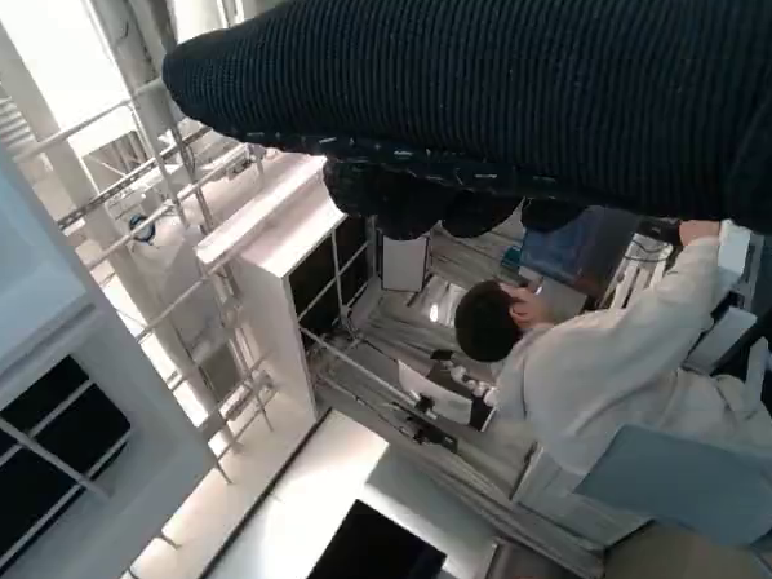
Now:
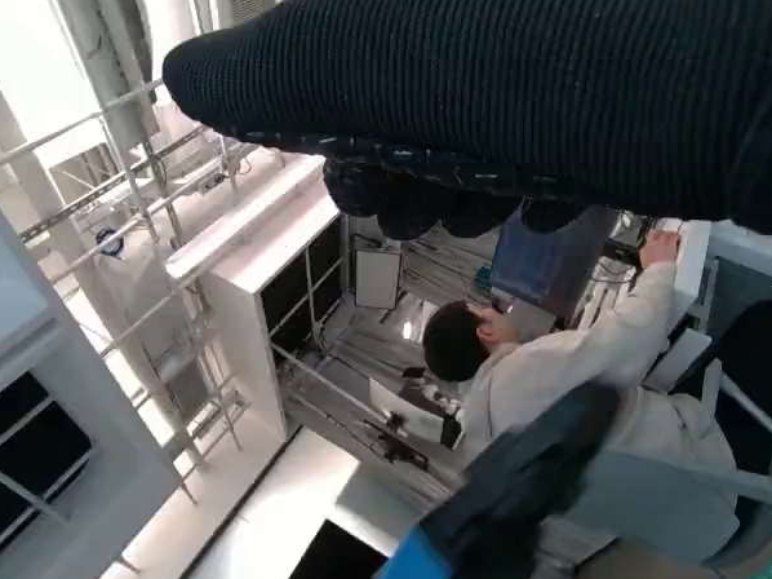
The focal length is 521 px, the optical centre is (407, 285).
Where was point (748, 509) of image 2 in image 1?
out of view
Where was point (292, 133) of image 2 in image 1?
on the gripper
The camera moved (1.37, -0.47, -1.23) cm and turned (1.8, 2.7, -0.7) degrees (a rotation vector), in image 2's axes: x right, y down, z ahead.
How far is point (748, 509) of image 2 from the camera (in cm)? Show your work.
Same point in image 1: out of view, so can't triangulate
Depth: about 102.8 cm
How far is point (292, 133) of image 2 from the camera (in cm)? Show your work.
Same point in image 1: it moves with the camera, so can't triangulate
Depth: about 7.9 cm
